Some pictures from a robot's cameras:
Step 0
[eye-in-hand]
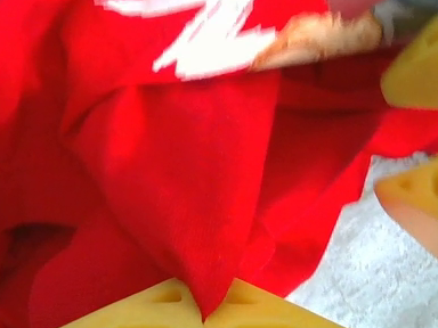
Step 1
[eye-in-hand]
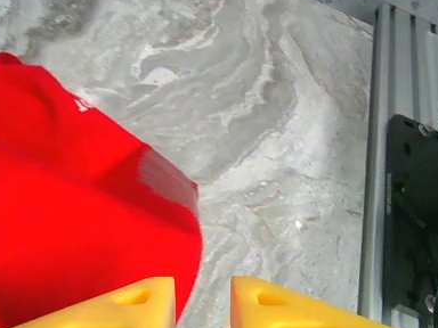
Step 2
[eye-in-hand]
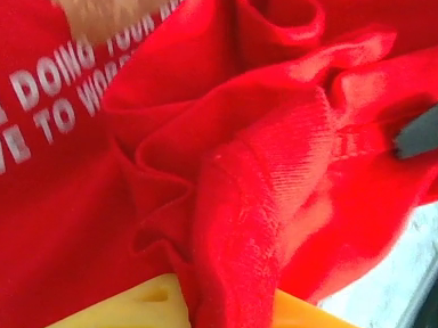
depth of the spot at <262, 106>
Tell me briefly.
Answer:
Around 9.5 cm.
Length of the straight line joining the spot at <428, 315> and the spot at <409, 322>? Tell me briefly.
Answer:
About 2.1 cm, straight-line.
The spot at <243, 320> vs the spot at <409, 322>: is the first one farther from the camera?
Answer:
no
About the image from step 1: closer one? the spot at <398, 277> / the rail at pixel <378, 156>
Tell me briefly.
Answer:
The spot at <398, 277>, I think.
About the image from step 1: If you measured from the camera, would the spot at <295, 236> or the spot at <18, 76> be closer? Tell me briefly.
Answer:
The spot at <18, 76> is closer to the camera.
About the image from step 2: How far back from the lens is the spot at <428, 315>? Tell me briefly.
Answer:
Close to 38.1 cm.
